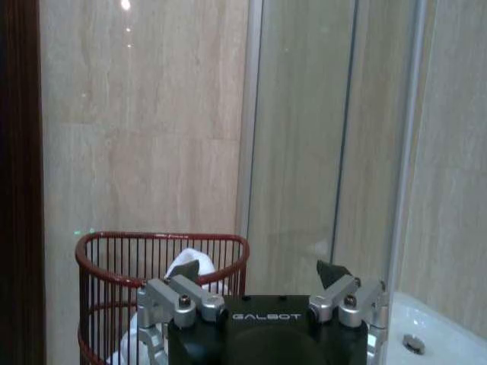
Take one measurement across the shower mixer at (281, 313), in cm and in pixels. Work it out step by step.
Physical size ≈ 16.6 cm
Endpoints: (137, 313), (388, 313)
Size in pixels = 388 - 137 = 251 px
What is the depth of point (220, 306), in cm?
13.7
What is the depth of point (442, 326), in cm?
94.8
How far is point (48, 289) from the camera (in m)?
0.629
